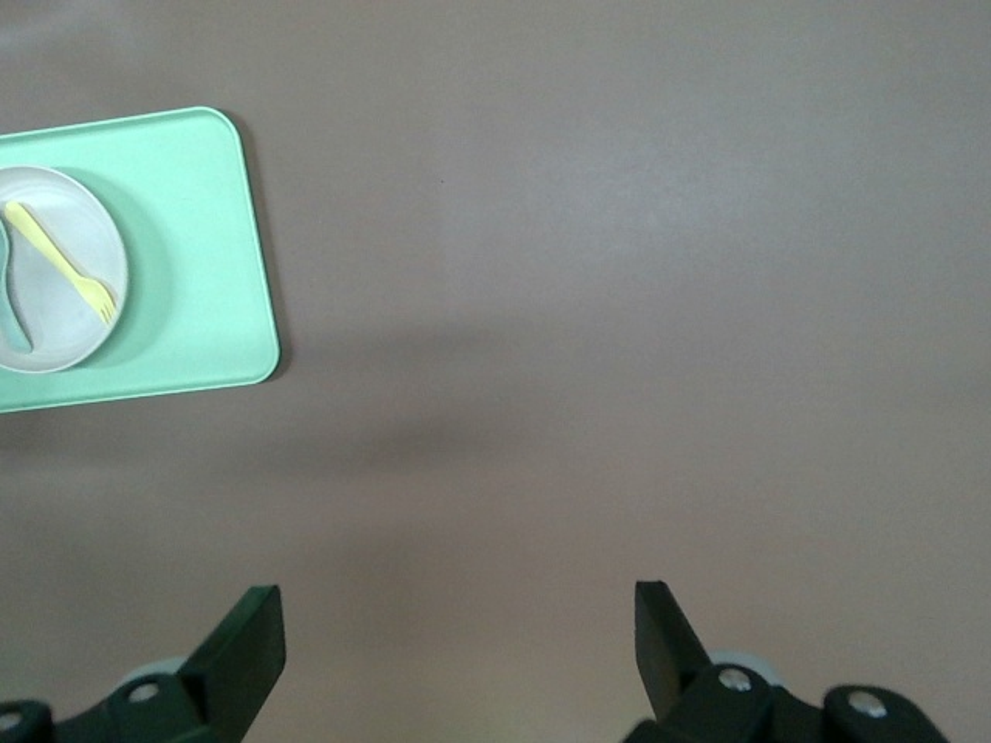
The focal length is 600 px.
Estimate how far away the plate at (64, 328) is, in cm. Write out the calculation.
Physical size: about 19.4 cm
Edge pixels: (64, 174), (64, 369)
Size in the image = 369 - 174 = 195 px
Depth = focal length * physical size / size in the image = 600 * 19.4 / 195 = 59.7 cm
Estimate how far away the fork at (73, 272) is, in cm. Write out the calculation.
Physical size: about 14.3 cm
Edge pixels: (8, 202), (113, 314)
Size in the image = sqrt((113 - 8)^2 + (314 - 202)^2) = 154 px
Depth = focal length * physical size / size in the image = 600 * 14.3 / 154 = 55.7 cm
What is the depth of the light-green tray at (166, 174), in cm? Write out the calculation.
Physical size: about 26.8 cm
Edge pixels: (110, 122), (141, 395)
Size in the image = sqrt((141 - 110)^2 + (395 - 122)^2) = 275 px
Depth = focal length * physical size / size in the image = 600 * 26.8 / 275 = 58.5 cm
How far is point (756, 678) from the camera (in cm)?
10.3
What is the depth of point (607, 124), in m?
0.54
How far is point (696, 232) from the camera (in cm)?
55.5
